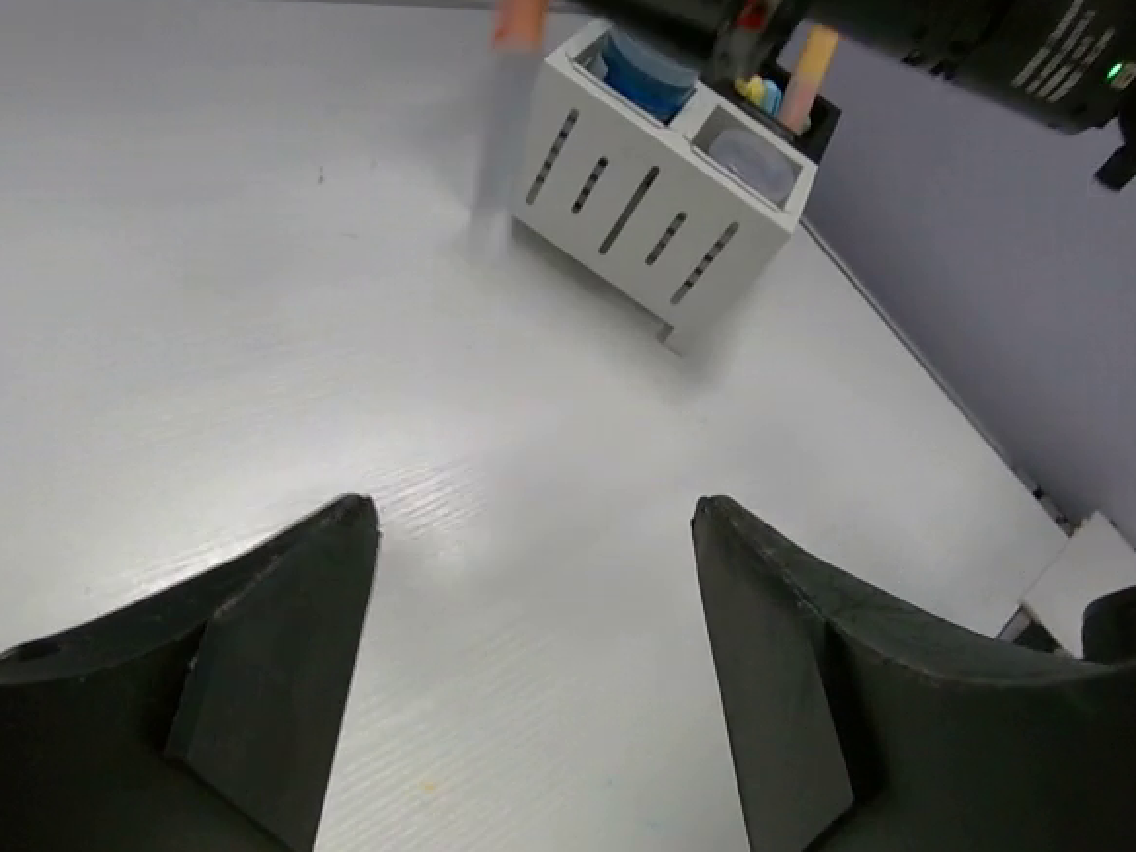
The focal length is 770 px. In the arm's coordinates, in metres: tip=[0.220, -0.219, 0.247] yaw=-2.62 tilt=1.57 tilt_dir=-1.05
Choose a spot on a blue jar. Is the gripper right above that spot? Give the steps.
Blue jar: pixel (649, 78)
Where the gripper would land: (324, 785)
Gap right in the picture ~ 0.097 m
Gap up in the picture ~ 0.384 m
Picture right, in the arm's axes = (cos(yaw), sin(yaw)) = (cos(-2.62), sin(-2.62)) = (-0.867, -0.498)
Picture up, in the arm's axes = (-sin(yaw), cos(yaw)) = (0.498, -0.867)
Move = gap right * picture right + gap up * picture up = 0.097 * (-0.867, -0.498) + 0.384 * (0.498, -0.867) = (0.107, -0.381) m
Goal = tip + move = (0.220, -0.219) + (0.107, -0.381) = (0.327, -0.600) m
Length of the move = sqrt(0.107**2 + (-0.381)**2) = 0.396 m
Lined up (within 0.02 m)? 0.396 >= 0.02, so no
